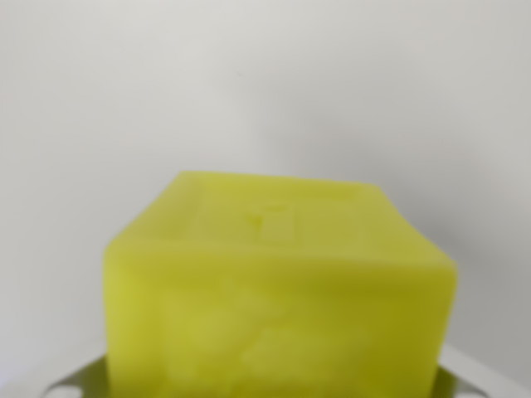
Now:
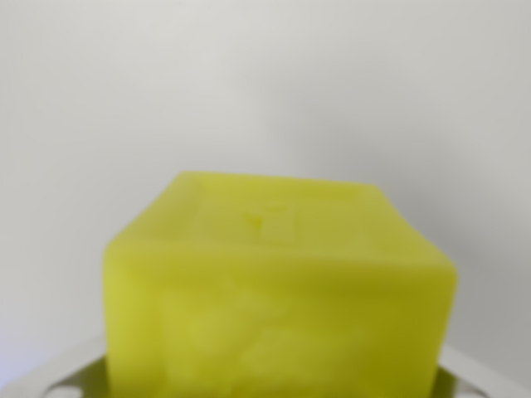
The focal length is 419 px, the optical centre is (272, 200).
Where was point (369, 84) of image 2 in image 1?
[394, 84]
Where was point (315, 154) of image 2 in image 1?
[326, 172]
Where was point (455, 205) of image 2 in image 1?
[497, 233]
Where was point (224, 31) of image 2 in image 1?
[211, 17]
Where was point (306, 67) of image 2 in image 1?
[315, 64]
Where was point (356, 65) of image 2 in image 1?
[378, 61]
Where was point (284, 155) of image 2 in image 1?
[287, 173]
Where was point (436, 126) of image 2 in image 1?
[476, 137]
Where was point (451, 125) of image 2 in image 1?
[496, 136]
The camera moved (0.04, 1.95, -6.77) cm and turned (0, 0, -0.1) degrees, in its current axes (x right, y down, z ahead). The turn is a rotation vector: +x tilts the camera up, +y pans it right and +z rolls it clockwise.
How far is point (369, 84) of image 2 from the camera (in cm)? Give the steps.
Same point in image 1: (394, 84)
Lens distortion: small
Without the rotation = (394, 84) rotated by (0, 0, 0.1) degrees = (394, 84)
Shift in x = 394 - 369 = 25 px
Pixels from centre = 394 - 272 = 122 px
Depth = (focal length * move right - pixels from centre * move ahead) / shift = (419 * 0.04 - 122 * (-6.77)) / 25 = (16.76 - (-825.94)) / 25 = 842.7 / 25 = 33.7 cm
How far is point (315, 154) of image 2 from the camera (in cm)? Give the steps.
Same point in image 1: (326, 172)
Lens distortion: small
Without the rotation = (326, 172) rotated by (0, 0, 0.1) degrees = (326, 172)
Shift in y = 172 - 154 = 18 px
Pixels from centre = 172 - 200 = -28 px
Depth = (focal length * move down - pixels from centre * move ahead) / shift = (419 * 1.95 - (-28) * (-6.77)) / 18 = (817.05 - 189.56) / 18 = 627.49 / 18 = 34.9 cm
